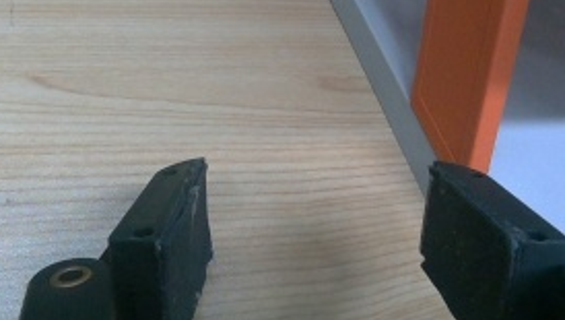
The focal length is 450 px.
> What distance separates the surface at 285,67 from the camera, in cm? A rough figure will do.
16
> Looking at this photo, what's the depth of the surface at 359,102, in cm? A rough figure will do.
16
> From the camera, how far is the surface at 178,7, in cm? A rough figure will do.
16
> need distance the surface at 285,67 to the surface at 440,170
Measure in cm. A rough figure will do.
8
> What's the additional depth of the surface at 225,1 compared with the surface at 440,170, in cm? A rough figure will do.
8
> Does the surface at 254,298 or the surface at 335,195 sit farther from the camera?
surface at 335,195
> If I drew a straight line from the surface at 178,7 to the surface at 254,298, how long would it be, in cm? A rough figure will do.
11
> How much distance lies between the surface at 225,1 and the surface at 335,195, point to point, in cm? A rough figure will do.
9
